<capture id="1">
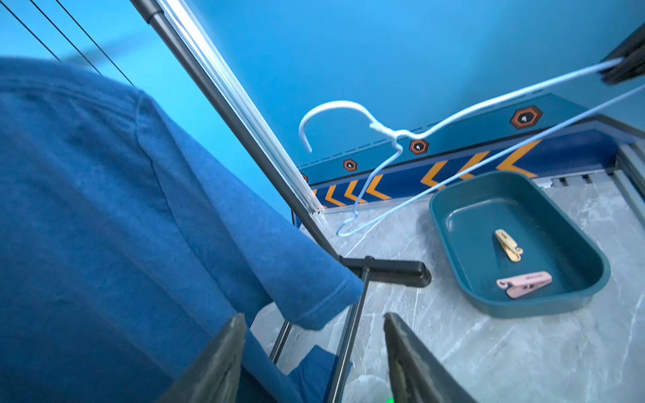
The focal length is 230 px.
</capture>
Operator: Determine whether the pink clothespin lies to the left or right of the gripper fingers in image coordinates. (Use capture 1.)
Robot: right
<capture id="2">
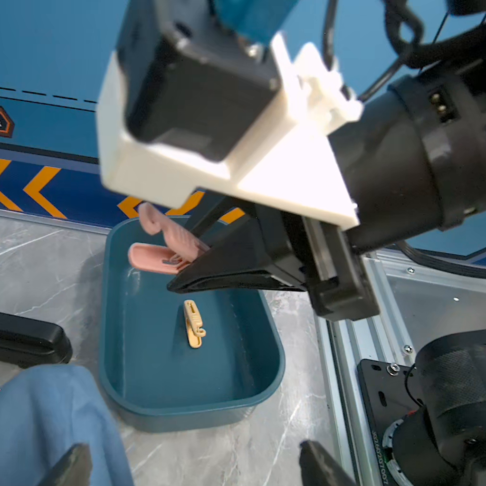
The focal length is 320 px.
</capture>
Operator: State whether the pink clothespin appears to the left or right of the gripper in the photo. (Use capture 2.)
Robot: left
